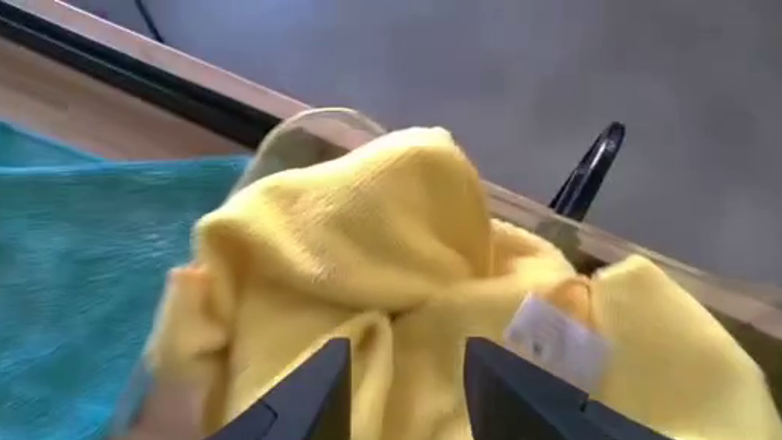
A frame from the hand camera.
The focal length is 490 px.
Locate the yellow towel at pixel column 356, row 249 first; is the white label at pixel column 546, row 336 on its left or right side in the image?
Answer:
right
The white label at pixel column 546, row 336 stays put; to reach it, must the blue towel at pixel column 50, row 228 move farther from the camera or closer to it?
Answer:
closer
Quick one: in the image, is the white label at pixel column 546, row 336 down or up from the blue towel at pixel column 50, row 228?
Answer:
down
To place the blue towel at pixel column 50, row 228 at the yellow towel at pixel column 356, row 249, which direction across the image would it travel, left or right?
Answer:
right
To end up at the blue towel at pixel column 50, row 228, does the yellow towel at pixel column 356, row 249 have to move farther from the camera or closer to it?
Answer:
farther
